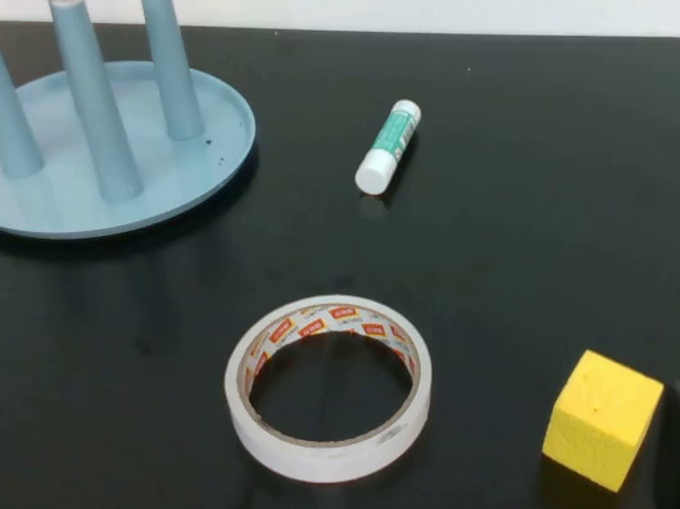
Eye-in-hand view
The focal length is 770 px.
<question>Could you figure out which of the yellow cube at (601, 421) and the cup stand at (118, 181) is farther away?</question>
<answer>the cup stand</answer>
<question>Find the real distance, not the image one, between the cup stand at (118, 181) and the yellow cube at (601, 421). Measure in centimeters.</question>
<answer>30.9cm</answer>
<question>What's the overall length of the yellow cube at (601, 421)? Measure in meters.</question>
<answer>0.050m</answer>
